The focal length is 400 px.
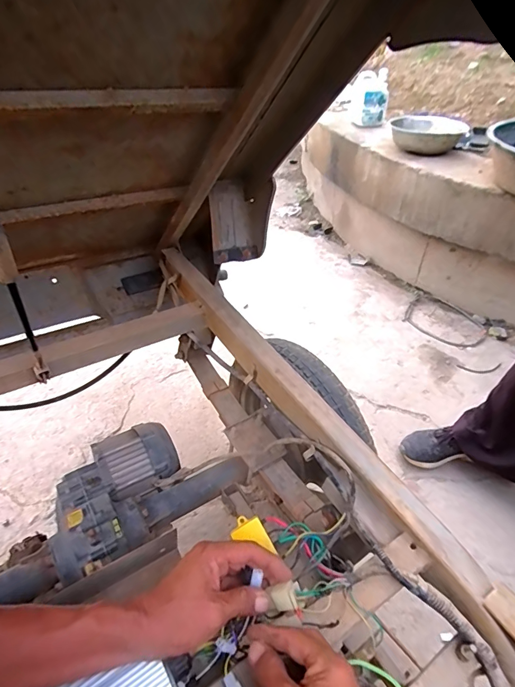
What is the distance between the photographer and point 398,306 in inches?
62.06

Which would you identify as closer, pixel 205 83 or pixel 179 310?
pixel 205 83

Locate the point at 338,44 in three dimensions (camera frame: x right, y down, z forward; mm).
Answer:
(104, -382, 516)

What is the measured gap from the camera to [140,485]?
28.72 inches

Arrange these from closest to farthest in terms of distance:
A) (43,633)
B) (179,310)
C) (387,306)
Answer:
1. (43,633)
2. (179,310)
3. (387,306)

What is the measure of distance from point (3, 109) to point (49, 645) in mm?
496

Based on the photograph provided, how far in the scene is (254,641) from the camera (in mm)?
364

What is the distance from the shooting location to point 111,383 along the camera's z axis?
4.095 feet

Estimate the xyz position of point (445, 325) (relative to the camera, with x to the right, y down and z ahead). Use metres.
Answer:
(0.695, -0.065, 1.485)

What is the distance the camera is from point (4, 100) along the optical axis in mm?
403

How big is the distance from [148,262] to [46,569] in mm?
646

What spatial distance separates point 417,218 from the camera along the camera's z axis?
4.809 feet

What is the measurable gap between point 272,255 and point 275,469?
1240mm

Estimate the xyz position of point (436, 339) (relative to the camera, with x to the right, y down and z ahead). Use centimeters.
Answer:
(63.1, -1.4, 142.0)

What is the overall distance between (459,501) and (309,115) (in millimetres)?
904

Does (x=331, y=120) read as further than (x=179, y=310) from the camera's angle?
Yes

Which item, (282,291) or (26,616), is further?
(282,291)

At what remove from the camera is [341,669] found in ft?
1.01

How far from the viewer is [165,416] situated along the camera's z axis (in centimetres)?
117.5

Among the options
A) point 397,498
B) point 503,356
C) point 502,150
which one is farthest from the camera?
point 503,356

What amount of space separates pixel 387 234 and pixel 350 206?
22.6 centimetres

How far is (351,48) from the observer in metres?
0.52

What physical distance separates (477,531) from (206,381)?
2.304 feet
